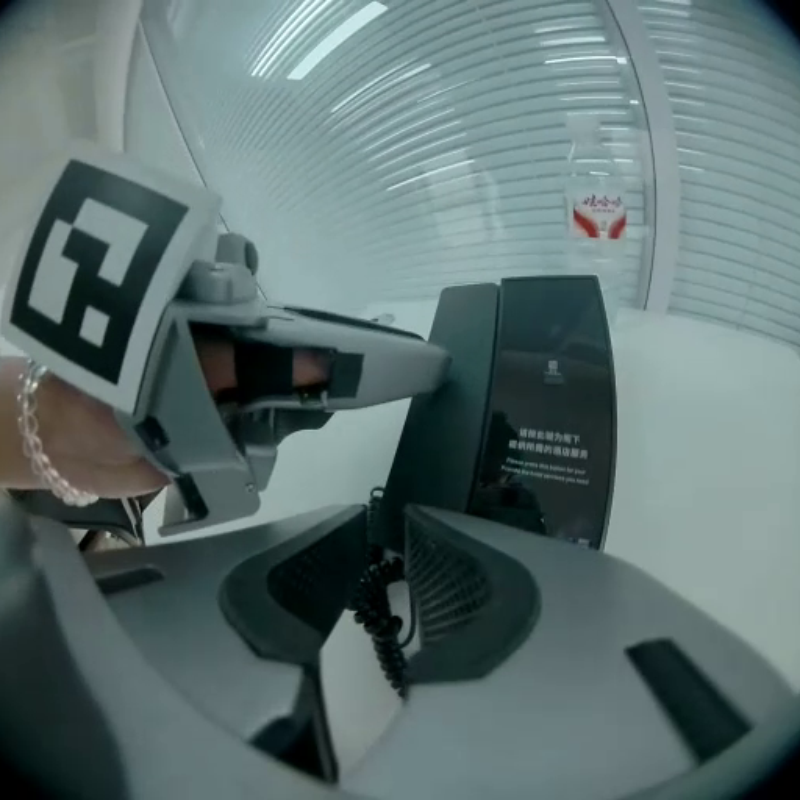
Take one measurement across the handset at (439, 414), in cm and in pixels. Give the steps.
Physical size: about 4.6 cm
Opposite edges: (410, 406), (484, 428)
Apparent size = sqrt((484 - 410)^2 + (428 - 406)^2) = 77 px
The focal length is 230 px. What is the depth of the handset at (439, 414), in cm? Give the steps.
Distance from the camera = focal length * physical size / apparent size = 230 * 4.6 / 77 = 13.7 cm
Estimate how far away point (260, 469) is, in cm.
12.0
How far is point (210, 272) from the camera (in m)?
0.077
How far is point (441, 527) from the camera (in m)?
0.066
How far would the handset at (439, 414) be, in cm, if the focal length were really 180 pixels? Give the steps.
Distance from the camera = focal length * physical size / apparent size = 180 * 4.6 / 77 = 10.8 cm
